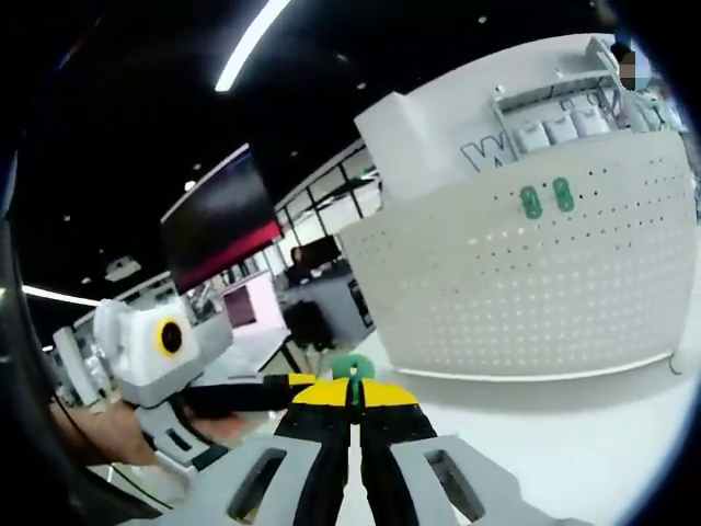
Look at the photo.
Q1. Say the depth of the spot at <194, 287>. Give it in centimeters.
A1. 76.3

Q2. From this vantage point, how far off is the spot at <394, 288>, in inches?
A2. 17.5

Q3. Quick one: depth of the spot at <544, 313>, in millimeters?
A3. 262

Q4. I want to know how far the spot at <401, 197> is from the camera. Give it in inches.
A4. 106.4

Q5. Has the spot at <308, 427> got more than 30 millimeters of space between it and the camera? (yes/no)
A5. yes

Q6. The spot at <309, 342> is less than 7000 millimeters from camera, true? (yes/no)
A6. yes

